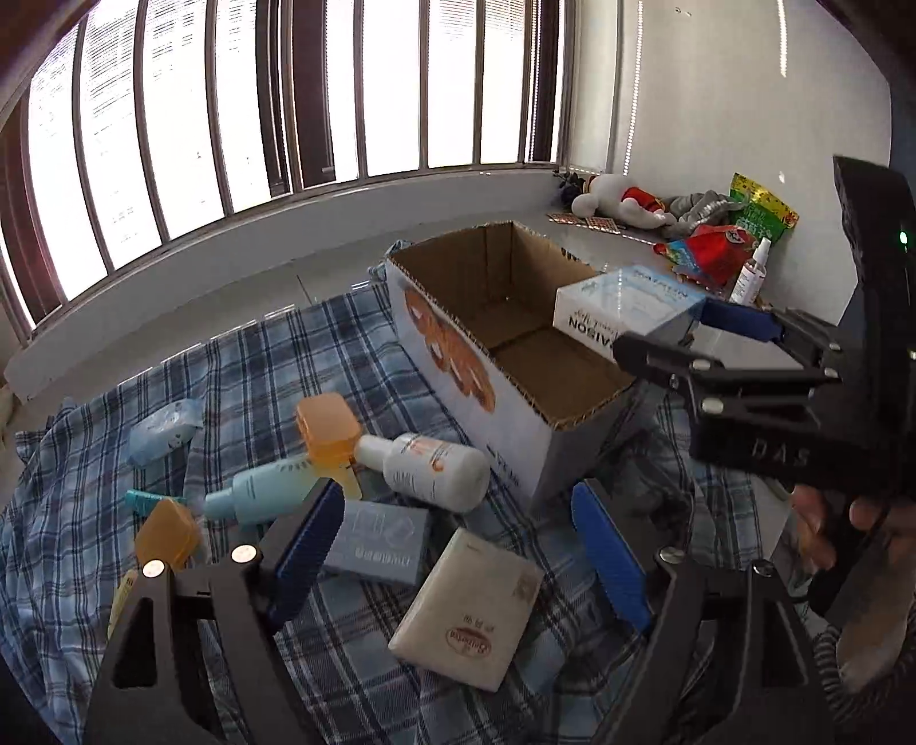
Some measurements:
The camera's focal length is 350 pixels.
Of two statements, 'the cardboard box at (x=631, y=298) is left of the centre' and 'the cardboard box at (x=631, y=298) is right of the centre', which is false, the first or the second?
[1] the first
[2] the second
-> [1]
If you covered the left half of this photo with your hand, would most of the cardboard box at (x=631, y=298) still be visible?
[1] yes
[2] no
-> [1]
